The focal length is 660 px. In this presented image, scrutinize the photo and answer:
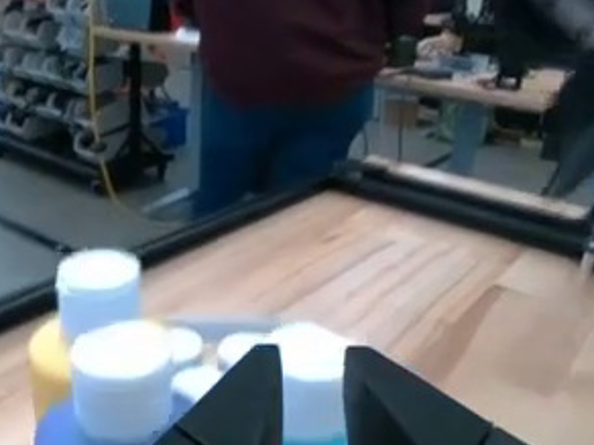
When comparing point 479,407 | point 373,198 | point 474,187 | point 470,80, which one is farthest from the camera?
point 470,80

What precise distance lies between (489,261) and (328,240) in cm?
16.2

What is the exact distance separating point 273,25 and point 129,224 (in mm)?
1806

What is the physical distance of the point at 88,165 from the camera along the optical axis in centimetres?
315.3

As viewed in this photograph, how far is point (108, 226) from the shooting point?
9.196 ft

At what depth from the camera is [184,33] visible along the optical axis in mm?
2622

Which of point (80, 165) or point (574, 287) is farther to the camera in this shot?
point (80, 165)

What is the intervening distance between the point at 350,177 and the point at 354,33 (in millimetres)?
483

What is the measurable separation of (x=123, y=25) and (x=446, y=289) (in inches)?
95.83

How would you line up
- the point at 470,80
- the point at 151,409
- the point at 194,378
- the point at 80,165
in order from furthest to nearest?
1. the point at 80,165
2. the point at 470,80
3. the point at 194,378
4. the point at 151,409

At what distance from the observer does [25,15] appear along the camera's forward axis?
3190mm

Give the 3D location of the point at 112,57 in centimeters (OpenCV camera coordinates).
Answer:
(-84.2, -74.6, 299.8)

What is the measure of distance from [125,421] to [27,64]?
3.399 meters

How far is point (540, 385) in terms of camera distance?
0.471 metres

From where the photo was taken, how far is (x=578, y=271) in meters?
0.663

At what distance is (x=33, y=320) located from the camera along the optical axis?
0.487 metres

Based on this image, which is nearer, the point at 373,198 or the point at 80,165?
the point at 373,198

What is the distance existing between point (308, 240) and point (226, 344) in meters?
0.386

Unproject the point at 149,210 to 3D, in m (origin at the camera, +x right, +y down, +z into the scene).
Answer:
(-0.677, -0.053, 2.986)

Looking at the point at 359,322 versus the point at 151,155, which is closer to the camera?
the point at 359,322

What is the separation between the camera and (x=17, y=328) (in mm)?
474

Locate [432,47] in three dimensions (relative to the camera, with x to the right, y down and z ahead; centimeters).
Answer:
(47.6, -61.8, 242.2)

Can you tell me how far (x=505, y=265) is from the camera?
0.664 meters
